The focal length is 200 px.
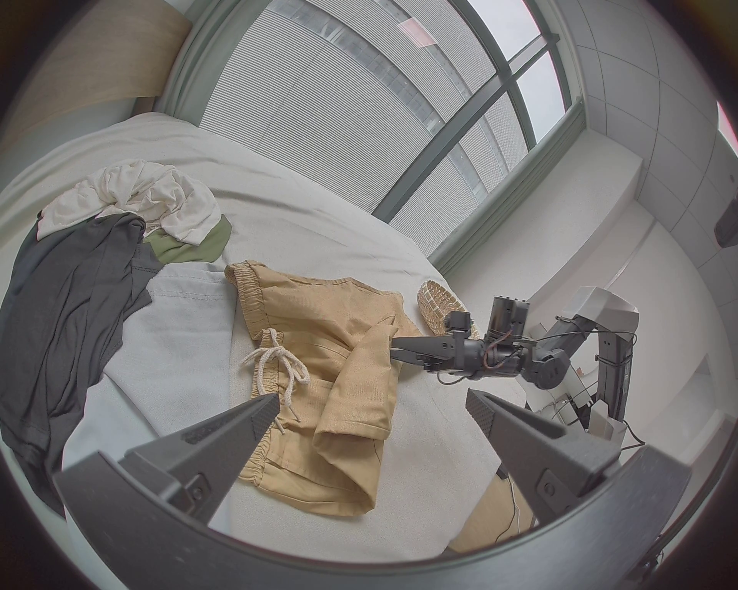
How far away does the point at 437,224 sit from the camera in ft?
5.568

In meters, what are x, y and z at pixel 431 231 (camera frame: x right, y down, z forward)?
(0.573, -0.597, 1.741)

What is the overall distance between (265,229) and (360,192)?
1.149 metres

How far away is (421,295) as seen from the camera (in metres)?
0.613

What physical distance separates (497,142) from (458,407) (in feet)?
6.415

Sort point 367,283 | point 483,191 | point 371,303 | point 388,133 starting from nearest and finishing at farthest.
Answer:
point 371,303
point 367,283
point 388,133
point 483,191

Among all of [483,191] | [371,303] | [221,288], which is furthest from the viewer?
[483,191]

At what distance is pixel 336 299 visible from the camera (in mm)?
399

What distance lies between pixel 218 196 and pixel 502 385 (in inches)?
45.66

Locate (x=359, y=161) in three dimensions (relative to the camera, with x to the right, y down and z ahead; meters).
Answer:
(-0.068, -0.906, 1.191)

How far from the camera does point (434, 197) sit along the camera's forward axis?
147.9 centimetres

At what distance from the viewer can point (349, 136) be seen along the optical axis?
1.038m

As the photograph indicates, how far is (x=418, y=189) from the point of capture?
1387mm

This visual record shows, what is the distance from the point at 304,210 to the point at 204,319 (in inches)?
20.65

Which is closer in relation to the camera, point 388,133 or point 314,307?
point 314,307

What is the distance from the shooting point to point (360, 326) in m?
0.375

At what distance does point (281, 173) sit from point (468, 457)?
1188 millimetres

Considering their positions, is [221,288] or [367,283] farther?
[367,283]

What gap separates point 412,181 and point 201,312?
1.502 m

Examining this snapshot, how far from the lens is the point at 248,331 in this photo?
0.778 ft

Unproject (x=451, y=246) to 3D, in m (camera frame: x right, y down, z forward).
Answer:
(0.788, -0.475, 1.807)

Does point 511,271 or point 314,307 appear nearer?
point 314,307

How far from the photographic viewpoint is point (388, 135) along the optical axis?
3.634 feet
